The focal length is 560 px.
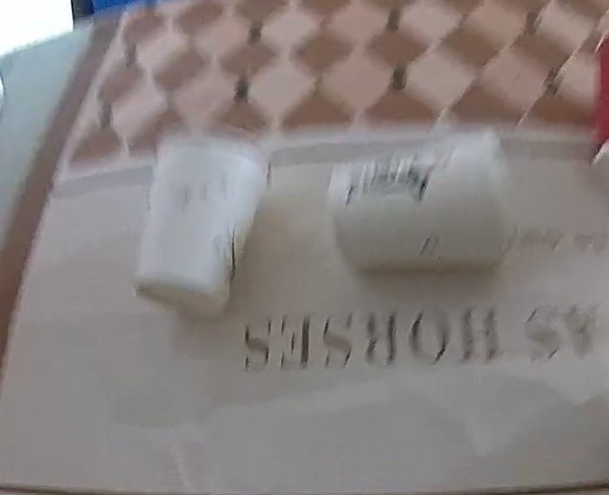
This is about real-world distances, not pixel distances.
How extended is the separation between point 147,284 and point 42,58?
1.308 ft

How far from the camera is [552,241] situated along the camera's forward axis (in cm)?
32.2

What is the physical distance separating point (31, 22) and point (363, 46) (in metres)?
0.689

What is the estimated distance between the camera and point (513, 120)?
0.381 meters

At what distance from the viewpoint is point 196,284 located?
0.956 ft

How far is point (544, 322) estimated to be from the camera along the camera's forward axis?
294mm

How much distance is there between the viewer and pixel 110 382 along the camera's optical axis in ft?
1.046

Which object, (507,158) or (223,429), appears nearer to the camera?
(223,429)

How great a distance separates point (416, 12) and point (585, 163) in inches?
8.49

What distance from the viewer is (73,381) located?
1.062 ft

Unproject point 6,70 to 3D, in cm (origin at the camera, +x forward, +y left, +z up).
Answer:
(55.3, 34.2, 21.9)

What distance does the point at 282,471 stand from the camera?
0.897 feet

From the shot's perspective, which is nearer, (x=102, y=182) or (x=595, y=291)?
(x=595, y=291)

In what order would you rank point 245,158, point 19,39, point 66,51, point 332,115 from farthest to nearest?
1. point 19,39
2. point 66,51
3. point 332,115
4. point 245,158

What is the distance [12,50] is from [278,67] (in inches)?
14.50

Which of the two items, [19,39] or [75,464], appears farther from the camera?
[19,39]

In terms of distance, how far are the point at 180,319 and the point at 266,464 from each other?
0.348 ft

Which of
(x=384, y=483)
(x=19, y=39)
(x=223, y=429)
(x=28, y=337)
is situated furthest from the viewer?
(x=19, y=39)

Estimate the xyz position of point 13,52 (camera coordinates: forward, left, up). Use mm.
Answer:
(573, 348, 248)

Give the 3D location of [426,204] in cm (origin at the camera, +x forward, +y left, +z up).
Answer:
(27.8, -6.1, 2.3)

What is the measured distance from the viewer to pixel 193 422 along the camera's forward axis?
0.296 metres

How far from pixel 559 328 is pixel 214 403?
0.201 m

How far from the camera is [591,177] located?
0.345 m
